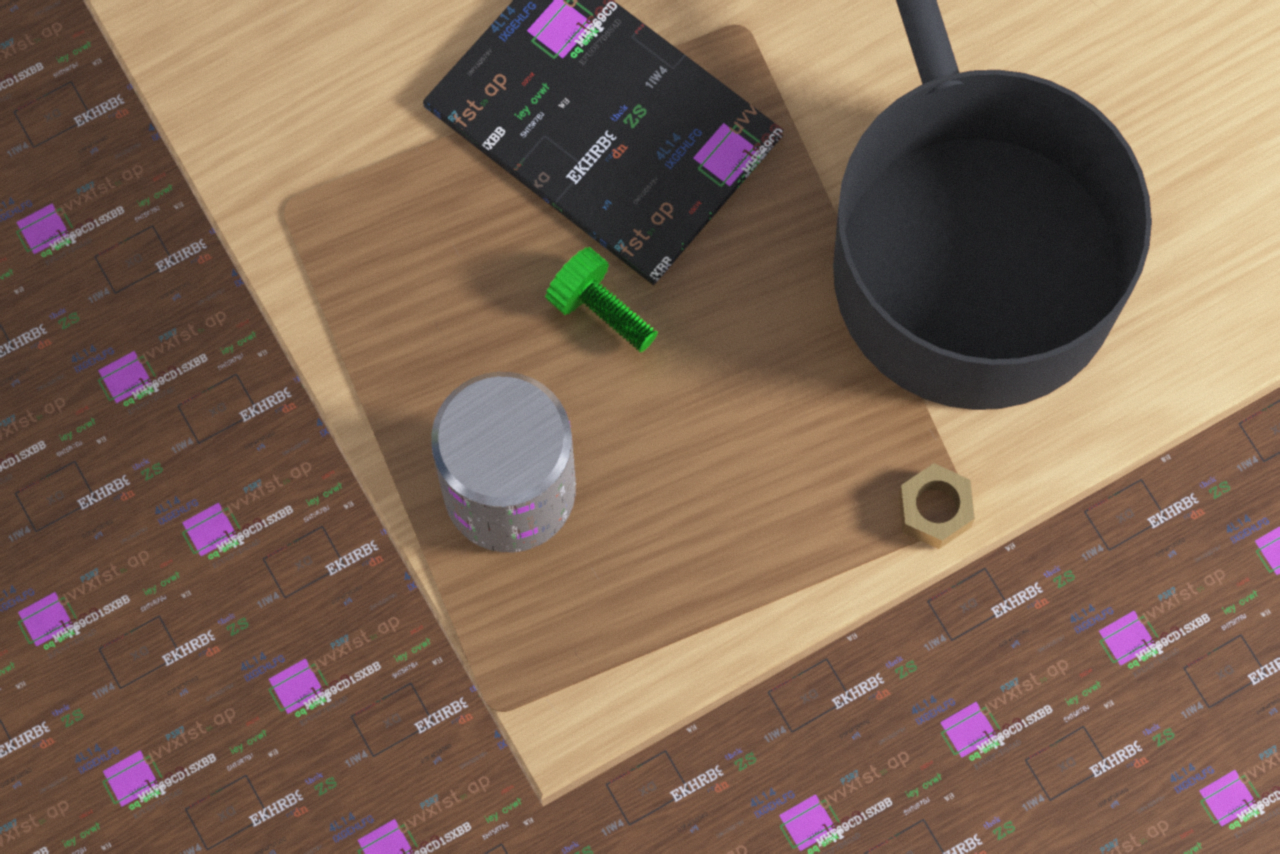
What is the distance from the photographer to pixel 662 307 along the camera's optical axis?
1797 mm

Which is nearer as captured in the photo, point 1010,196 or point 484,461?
point 484,461

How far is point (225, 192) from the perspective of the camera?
5.970 ft

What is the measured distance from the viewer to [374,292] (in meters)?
1.800

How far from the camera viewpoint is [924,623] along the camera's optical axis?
8.508 ft

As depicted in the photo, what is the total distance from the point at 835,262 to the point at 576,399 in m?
0.165

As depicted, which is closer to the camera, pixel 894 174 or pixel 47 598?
pixel 894 174

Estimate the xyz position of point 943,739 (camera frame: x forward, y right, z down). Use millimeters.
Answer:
(2567, 247, 254)

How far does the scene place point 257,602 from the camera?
2600 millimetres

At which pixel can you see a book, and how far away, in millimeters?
[605, 124], 1817 millimeters

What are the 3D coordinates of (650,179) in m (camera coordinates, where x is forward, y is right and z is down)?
(1.808, 0.006, -0.142)

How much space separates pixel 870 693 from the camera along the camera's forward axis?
8.456 feet

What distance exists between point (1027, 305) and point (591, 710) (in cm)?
33.9

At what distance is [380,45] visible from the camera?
184.5 cm

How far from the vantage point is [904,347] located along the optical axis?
5.620 ft

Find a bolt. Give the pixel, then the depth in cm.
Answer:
[591, 293], 177.3 cm

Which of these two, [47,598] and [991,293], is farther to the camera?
[47,598]

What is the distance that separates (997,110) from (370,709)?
38.91 inches

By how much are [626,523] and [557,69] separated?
27.2cm
